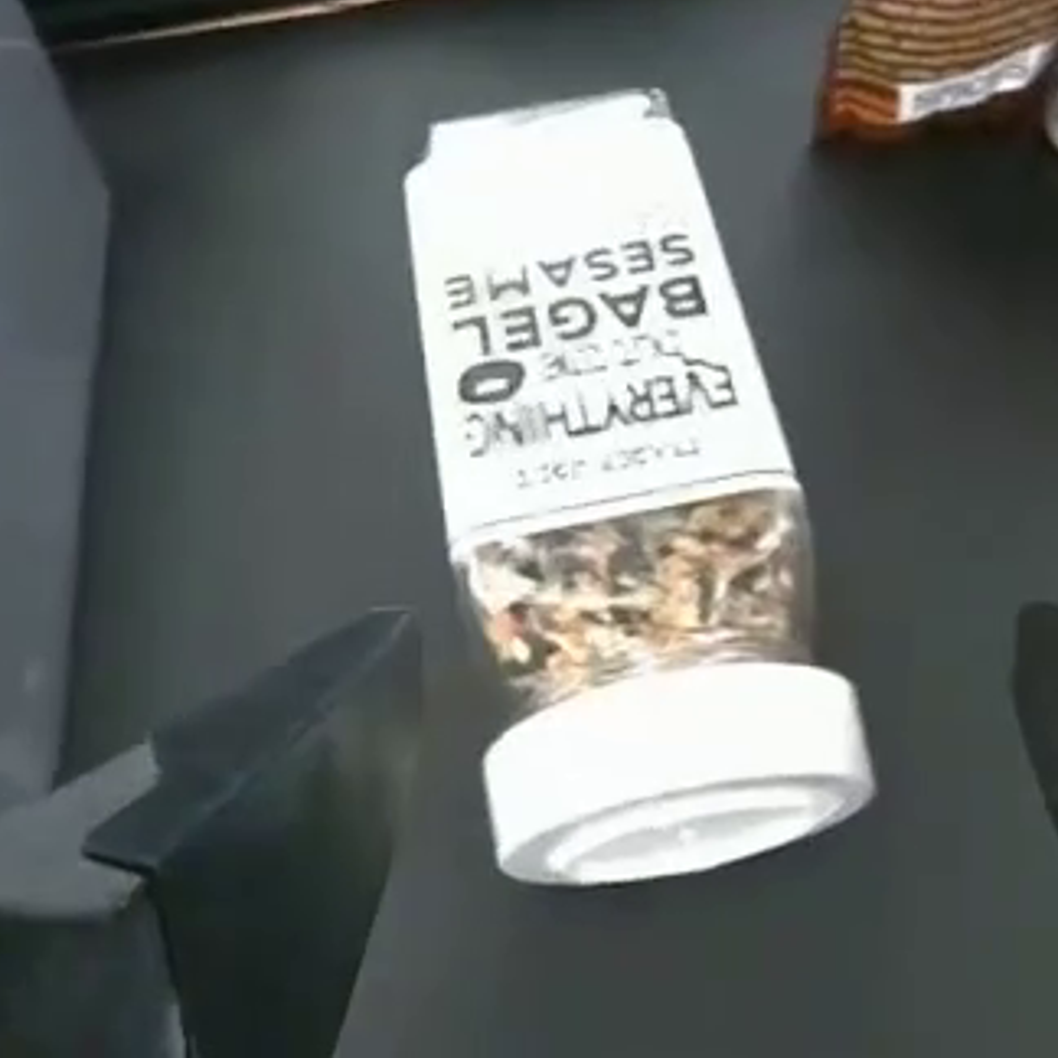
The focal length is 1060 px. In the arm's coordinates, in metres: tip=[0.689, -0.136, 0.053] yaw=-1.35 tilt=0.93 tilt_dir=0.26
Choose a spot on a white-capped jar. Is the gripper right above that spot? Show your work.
White-capped jar: at (677, 759)
Spot straight below the gripper: (707, 677)
Offset right in the image ≈ -0.003 m
Offset up in the image ≈ -0.009 m
Image right, in the arm's axes = (cos(yaw), sin(yaw)) = (cos(-1.35), sin(-1.35)) = (0.219, -0.976)
Image up, in the arm's axes = (-sin(yaw), cos(yaw)) = (0.976, 0.219)
Move = offset right * image right + offset up * image up = -0.003 * (0.219, -0.976) + (-0.009) * (0.976, 0.219) = (-0.009, 0.001) m
Target = tip + move = (0.689, -0.136) + (-0.009, 0.001) = (0.680, -0.135) m
Length of the move = sqrt((-0.009)^2 + 0.001^2) = 0.009 m
Lined up (within 0.02 m)? 0.009 < 0.02, so yes
